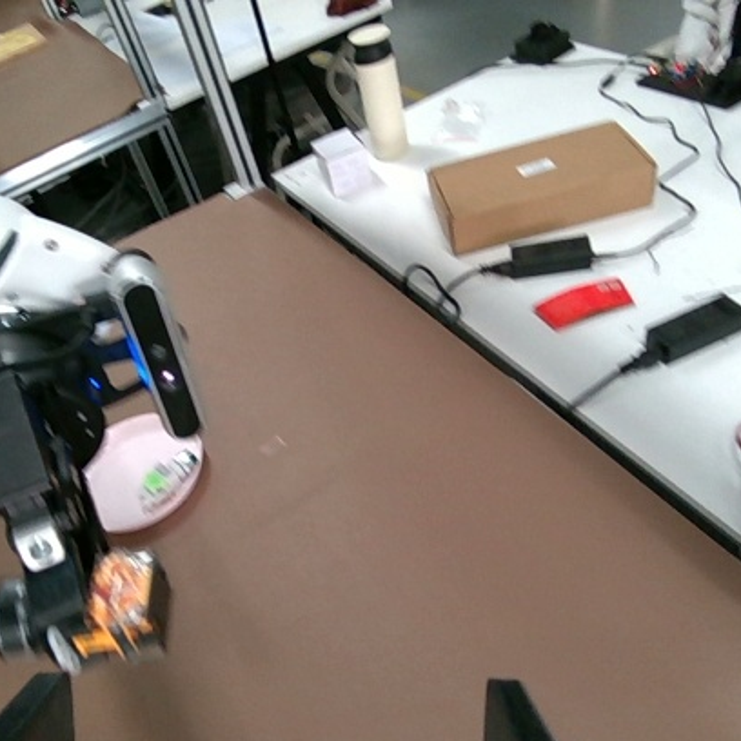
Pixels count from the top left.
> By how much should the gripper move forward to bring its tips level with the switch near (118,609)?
197 millimeters
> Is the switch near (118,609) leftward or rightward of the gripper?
left
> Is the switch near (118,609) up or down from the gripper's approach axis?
down
